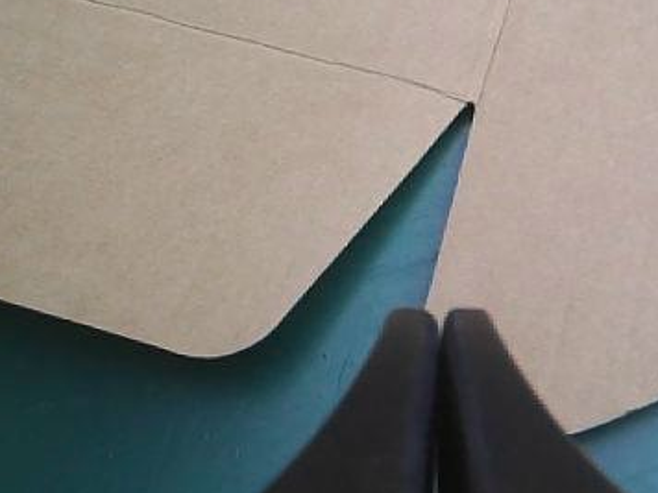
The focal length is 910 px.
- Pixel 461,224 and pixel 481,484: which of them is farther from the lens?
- pixel 461,224
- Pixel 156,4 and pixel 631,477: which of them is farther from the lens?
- pixel 156,4
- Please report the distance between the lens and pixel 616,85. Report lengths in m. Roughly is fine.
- 0.24 m
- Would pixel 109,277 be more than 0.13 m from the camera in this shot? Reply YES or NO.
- YES
